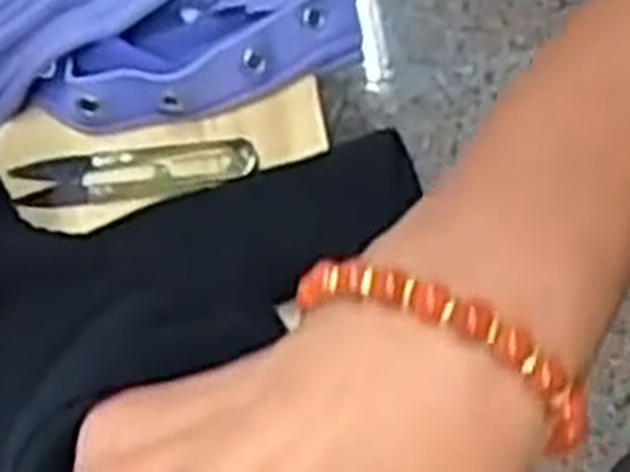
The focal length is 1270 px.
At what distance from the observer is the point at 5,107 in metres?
0.526

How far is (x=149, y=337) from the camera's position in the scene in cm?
33.3

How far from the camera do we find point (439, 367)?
243 millimetres

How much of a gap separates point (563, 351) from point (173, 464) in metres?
0.079

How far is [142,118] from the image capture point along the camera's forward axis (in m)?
0.514

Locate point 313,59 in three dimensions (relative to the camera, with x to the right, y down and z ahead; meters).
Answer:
(0.000, -0.072, 0.521)

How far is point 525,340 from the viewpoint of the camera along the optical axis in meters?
0.243

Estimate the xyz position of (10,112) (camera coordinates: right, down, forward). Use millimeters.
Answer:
(-125, -51, 528)

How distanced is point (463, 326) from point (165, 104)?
11.34 inches

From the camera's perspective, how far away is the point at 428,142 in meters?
1.301

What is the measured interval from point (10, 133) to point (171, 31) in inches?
3.14

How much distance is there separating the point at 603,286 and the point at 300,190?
0.223 m

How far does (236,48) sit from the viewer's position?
0.509 meters

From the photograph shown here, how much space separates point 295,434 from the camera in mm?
236

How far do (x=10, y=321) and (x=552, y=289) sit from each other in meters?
0.159

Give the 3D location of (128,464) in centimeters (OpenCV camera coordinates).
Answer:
(-3.5, 4.3, 24.0)

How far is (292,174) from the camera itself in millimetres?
474
